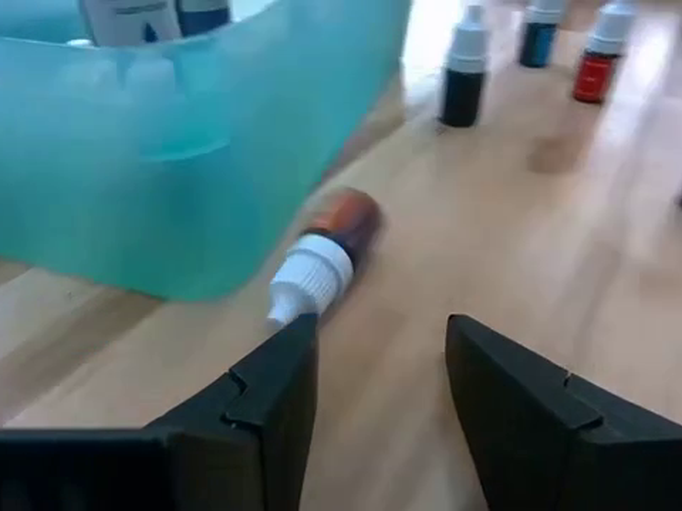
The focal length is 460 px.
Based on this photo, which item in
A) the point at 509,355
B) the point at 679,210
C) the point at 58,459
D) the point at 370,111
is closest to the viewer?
the point at 58,459

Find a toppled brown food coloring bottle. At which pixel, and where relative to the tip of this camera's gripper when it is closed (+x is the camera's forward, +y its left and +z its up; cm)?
[326, 254], offset (2.3, 1.6, 2.0)

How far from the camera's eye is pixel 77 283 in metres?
0.149

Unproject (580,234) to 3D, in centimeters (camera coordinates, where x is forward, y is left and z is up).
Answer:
(16.3, -8.6, 0.7)

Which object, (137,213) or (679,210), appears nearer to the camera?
(137,213)

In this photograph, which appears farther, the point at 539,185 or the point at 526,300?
the point at 539,185

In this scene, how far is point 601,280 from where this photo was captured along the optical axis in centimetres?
14.4

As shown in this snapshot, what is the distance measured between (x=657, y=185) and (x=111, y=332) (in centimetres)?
21.1

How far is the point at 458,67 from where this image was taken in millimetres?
210

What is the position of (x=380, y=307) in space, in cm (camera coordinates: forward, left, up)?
(13.8, -1.2, -1.6)

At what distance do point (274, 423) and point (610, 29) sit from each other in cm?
26.0

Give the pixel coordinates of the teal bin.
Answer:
(103, 169)

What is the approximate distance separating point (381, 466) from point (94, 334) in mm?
90

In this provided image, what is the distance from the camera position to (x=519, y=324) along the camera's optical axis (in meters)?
0.130

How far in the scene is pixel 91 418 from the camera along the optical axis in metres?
0.111

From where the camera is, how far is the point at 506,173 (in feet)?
0.643

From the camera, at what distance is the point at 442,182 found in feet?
0.634

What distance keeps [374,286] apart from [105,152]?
0.083 meters

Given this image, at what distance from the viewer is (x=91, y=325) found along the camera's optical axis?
136mm
